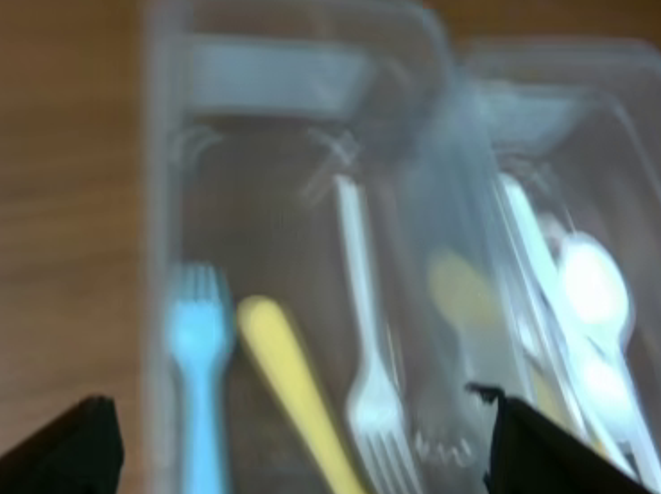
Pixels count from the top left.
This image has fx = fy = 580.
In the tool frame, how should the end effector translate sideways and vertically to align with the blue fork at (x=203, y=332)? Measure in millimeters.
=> The gripper should go 51mm left and 103mm down.
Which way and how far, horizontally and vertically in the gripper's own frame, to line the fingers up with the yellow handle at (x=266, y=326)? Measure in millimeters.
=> The gripper should go 21mm left and 105mm down.
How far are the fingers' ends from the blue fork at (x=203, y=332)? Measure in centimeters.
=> approx 19.7cm
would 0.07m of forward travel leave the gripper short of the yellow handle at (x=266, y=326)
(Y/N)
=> Y
